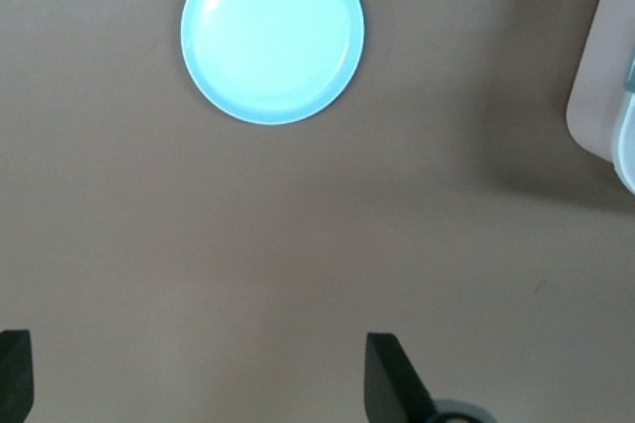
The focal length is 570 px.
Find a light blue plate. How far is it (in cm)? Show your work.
Location: (273, 31)
Endpoints: (181, 32), (362, 32)
Apparent size = 362 - 181 = 181 px
Physical size ~ 18.4 cm
Depth = focal length * physical size / apparent size = 570 * 18.4 / 181 = 57.9 cm
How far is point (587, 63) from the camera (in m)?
0.547
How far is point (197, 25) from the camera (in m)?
0.586
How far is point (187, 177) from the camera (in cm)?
63.2
